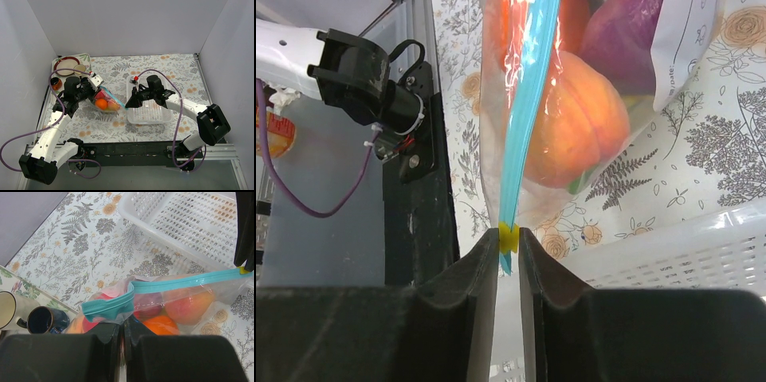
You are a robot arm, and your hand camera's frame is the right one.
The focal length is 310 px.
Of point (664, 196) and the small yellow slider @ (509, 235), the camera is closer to the small yellow slider @ (509, 235).
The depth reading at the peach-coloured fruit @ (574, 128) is 154 millimeters.
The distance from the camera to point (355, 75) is 349 millimeters.
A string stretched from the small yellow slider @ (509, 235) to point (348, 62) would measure 322 millimeters.
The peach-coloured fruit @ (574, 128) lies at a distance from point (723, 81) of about 194 millimeters.
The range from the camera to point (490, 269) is 101 millimeters.
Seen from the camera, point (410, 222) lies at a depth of 421 millimeters.
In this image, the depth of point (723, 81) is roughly 262 millimeters.
